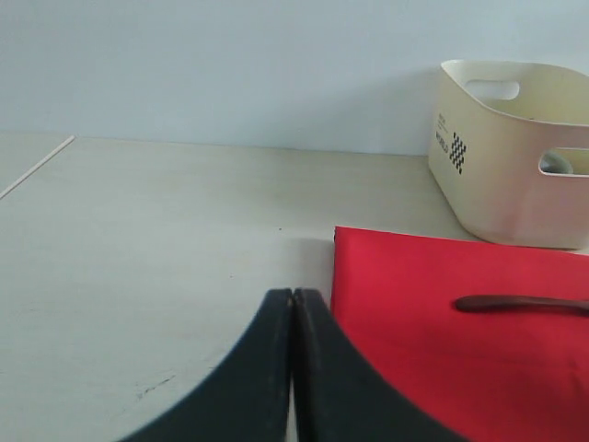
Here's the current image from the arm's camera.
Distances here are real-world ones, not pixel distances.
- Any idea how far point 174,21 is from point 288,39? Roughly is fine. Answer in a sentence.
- The Euclidean distance from point 174,21 to point 288,39 measures 155 mm.
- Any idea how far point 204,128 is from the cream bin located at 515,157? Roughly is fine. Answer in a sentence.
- The Euclidean distance from point 204,128 to the cream bin located at 515,157 measures 439 mm.
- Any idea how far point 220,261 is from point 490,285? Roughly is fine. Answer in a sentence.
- The Euclidean distance from point 220,261 to point 490,285 measures 256 mm.
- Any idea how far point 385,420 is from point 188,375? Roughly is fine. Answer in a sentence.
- The Euclidean distance from point 385,420 to point 188,375 measures 304 mm.
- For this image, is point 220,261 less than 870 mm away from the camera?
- yes
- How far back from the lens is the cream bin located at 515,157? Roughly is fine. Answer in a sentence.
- The cream bin located at 515,157 has a depth from the camera of 430 mm.
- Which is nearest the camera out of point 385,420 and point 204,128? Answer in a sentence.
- Between point 385,420 and point 204,128, the one that comes first in depth is point 385,420.
